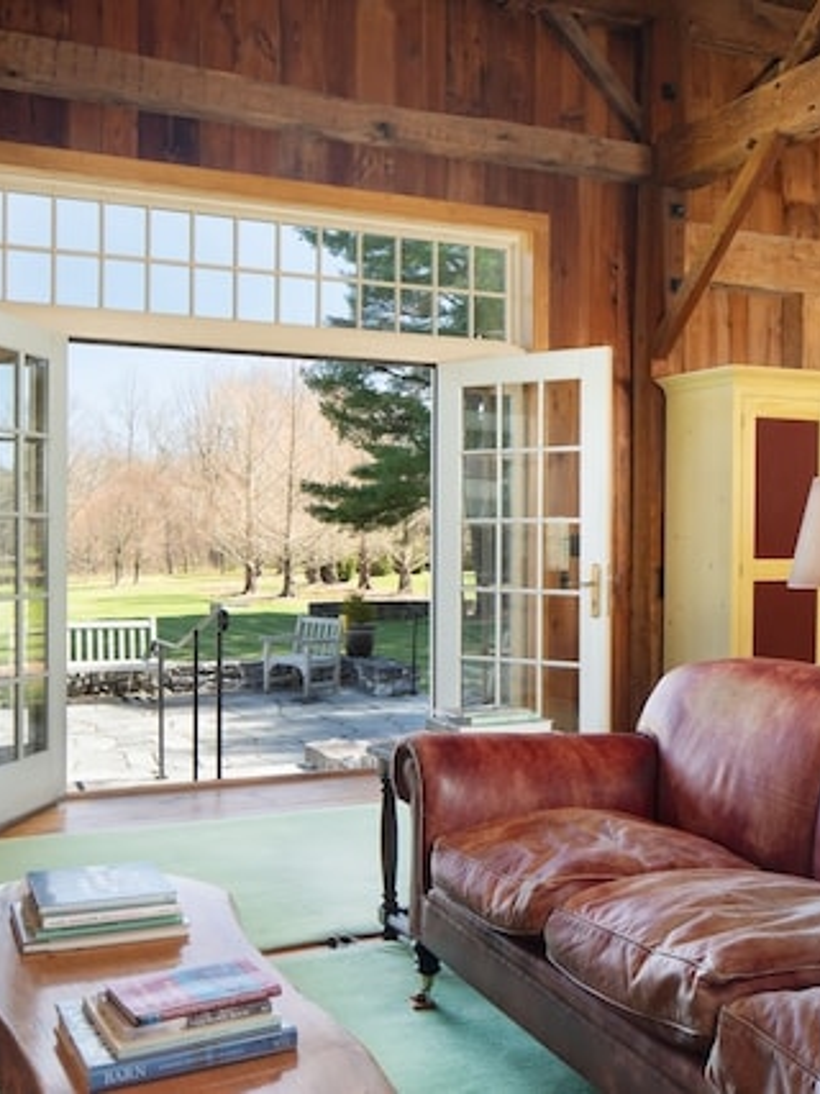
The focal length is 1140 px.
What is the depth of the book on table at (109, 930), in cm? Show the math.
Edges: (13, 926), (187, 926)
Real size ≈ 30.2 cm
Size in pixels = 187 − 13 = 174 px
Distance from the camera = focal length × real size ÷ size in pixels = 1140 × 30.2 ÷ 174 = 197.9 cm
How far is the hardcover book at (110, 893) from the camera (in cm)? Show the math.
Edges: (29, 894), (172, 882)
Real size ≈ 26.2 cm
Size in pixels = √((172 − 29)² + (894 − 882)²) = 144 px
Distance from the camera = focal length × real size ÷ size in pixels = 1140 × 26.2 ÷ 144 = 207.4 cm
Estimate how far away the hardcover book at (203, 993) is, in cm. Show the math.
Edges: (112, 1006), (272, 976)
Real size ≈ 23.0 cm
Size in pixels = √((272 − 112)² + (1006 − 976)²) = 163 px
Distance from the camera = focal length × real size ÷ size in pixels = 1140 × 23.0 ÷ 163 = 160.9 cm
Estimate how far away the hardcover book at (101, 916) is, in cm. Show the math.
Edges: (23, 913), (182, 918)
Real size ≈ 27.9 cm
Size in pixels = √((182 − 23)² + (918 − 913)²) = 159 px
Distance from the camera = focal length × real size ÷ size in pixels = 1140 × 27.9 ÷ 159 = 200.0 cm
